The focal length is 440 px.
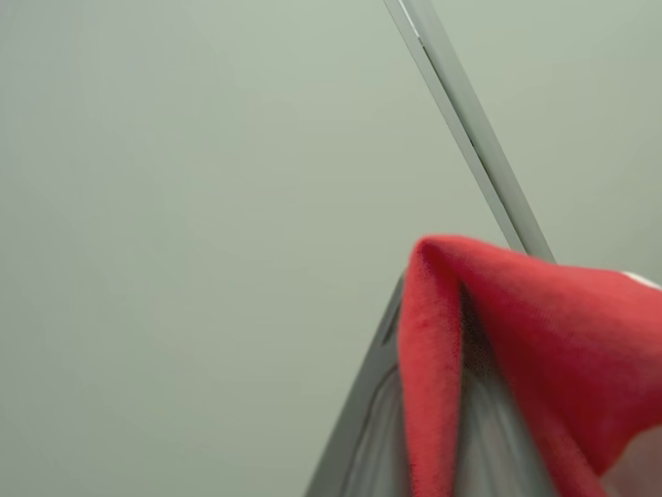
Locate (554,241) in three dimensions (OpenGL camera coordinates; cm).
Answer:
(39.3, 1.3, -71.9)

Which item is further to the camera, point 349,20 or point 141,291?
point 349,20

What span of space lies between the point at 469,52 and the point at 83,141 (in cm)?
55.6

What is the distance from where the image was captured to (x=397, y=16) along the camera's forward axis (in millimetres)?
634

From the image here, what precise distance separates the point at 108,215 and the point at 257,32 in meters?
0.27

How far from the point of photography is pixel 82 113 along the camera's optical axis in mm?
469

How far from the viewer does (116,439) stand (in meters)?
0.45

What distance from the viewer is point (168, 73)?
503mm

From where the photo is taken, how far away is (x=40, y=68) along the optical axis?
459mm

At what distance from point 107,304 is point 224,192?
0.16 m

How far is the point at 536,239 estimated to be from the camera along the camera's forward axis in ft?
2.33

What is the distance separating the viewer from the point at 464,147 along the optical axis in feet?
2.16

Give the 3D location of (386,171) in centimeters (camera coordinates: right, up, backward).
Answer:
(7.8, 10.7, -60.3)

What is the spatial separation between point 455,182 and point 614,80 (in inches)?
20.52

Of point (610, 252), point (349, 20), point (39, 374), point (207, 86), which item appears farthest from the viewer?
point (610, 252)

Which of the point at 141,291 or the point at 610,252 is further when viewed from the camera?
the point at 610,252

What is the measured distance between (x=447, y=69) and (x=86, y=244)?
21.12 inches

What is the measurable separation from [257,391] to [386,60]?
467mm

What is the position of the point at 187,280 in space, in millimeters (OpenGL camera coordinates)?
(-145, -33, -491)

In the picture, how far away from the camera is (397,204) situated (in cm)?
60.5

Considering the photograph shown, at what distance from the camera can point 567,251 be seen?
728mm

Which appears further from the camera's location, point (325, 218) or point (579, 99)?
point (579, 99)

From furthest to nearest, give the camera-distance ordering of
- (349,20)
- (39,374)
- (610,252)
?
(610,252) → (349,20) → (39,374)
